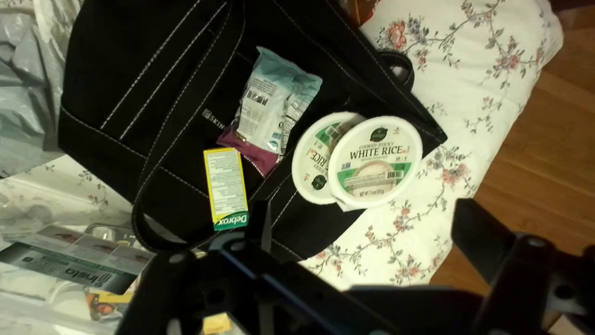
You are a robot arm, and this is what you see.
### What is the camera-relative position of the crinkled pouch, in inches, with the axes x right, y down, z forward?
[-1.3, -3.0, 15.6]

